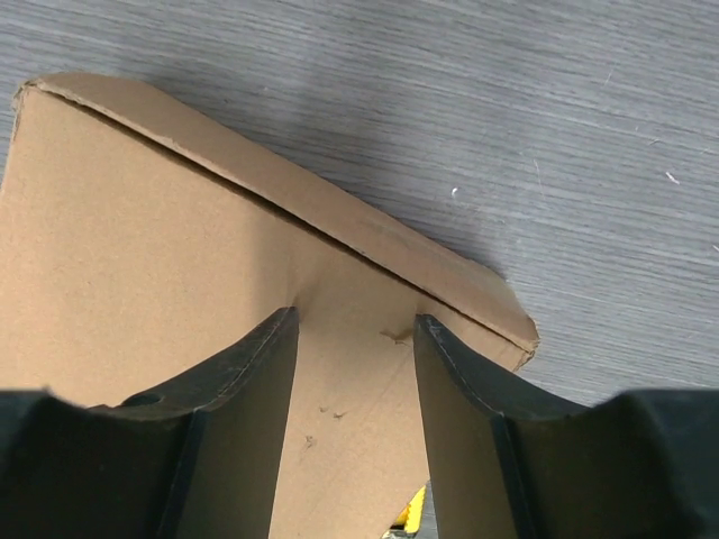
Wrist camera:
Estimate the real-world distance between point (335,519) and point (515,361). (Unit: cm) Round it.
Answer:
Roughly 10 cm.
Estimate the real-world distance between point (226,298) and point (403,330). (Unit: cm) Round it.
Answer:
Roughly 6 cm.
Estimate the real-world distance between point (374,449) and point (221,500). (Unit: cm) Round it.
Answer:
Roughly 11 cm.
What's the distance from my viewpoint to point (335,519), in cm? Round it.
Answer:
It's about 18 cm away.
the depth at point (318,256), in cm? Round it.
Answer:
14 cm.
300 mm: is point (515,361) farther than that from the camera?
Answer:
no
